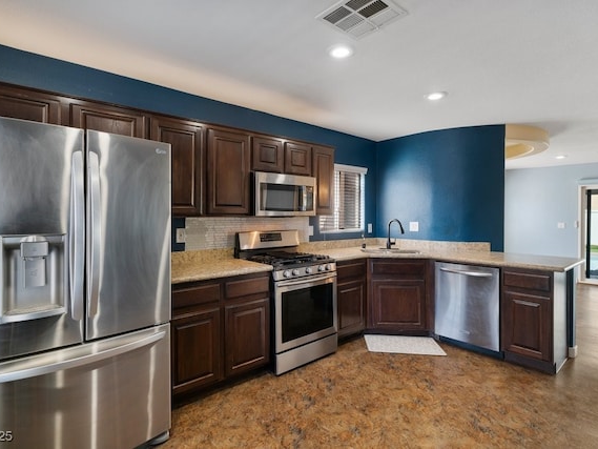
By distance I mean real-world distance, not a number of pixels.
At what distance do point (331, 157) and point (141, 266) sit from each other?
252 cm

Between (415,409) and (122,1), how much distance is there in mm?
3127

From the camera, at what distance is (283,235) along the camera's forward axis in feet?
11.5

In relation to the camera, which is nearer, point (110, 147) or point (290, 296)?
point (110, 147)

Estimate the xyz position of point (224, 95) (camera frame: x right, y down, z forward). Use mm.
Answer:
(-706, -1219, 2975)

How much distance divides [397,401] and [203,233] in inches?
83.3

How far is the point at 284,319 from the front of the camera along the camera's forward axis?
275cm

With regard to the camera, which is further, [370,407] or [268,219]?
[268,219]

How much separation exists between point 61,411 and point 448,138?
4484 millimetres

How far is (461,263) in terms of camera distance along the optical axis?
10.8 feet

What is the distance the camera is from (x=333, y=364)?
9.76 feet

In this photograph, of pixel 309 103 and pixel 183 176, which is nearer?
pixel 183 176

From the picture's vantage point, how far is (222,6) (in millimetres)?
1721

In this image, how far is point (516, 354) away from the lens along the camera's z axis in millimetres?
3008

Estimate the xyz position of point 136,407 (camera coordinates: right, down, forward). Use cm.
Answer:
(-92, 103, 176)

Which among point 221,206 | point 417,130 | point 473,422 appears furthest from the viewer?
point 417,130

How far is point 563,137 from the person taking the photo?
4.53 meters

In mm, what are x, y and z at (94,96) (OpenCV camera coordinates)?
(-1588, -992, 2409)

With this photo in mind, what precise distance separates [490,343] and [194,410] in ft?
8.99

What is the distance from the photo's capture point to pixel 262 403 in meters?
2.34

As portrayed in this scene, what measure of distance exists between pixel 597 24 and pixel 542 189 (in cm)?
619

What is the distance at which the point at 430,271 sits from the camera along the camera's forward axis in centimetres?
357

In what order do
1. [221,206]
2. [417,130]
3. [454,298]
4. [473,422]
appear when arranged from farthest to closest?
[417,130] → [454,298] → [221,206] → [473,422]
